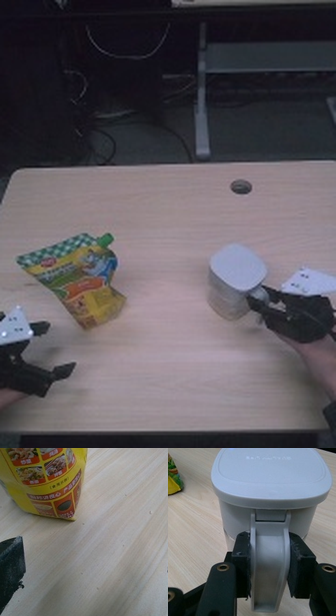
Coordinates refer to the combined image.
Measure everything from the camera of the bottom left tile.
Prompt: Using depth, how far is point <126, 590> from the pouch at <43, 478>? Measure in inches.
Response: 4.0 in

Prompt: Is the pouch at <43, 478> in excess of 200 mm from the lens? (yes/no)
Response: no

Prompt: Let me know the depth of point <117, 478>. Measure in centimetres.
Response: 19.7 cm

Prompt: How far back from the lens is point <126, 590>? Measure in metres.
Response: 0.125 m

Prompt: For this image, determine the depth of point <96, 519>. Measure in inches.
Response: 6.4 in

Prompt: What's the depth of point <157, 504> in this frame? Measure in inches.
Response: 7.0 in

